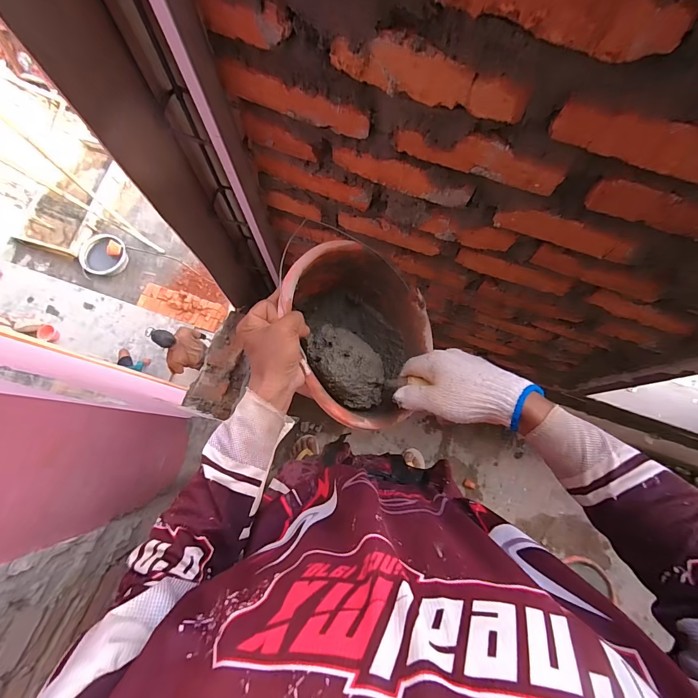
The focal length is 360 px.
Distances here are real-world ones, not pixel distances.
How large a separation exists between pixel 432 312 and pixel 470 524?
23.14 inches

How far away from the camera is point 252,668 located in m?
0.168

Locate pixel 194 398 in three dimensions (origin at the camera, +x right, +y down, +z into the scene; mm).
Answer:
(-440, 140, 1021)

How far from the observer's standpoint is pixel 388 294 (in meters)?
0.556

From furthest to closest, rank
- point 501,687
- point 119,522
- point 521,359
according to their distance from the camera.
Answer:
point 521,359, point 119,522, point 501,687

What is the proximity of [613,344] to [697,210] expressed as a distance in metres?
0.426

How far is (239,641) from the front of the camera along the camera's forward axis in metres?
0.185

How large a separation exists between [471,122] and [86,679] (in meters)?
0.515

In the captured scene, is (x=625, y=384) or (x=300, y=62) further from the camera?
(x=625, y=384)

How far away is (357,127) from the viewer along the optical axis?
1.399 ft

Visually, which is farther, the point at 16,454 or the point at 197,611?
the point at 16,454

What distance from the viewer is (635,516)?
300 mm

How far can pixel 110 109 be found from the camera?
498 millimetres

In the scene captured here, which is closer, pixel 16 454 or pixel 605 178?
pixel 16 454

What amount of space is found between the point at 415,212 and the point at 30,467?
56.3cm

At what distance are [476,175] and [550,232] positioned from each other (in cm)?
13.8

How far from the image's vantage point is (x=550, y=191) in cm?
41.6

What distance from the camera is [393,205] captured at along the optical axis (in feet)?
1.775

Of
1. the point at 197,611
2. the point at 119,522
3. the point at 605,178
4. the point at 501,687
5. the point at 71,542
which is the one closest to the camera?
the point at 501,687

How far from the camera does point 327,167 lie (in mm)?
529

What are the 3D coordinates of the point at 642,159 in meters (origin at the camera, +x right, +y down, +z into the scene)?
(0.282, -0.183, 0.346)

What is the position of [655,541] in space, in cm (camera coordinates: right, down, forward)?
(25.0, 15.7, 29.4)

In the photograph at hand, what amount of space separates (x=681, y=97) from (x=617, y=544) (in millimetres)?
385
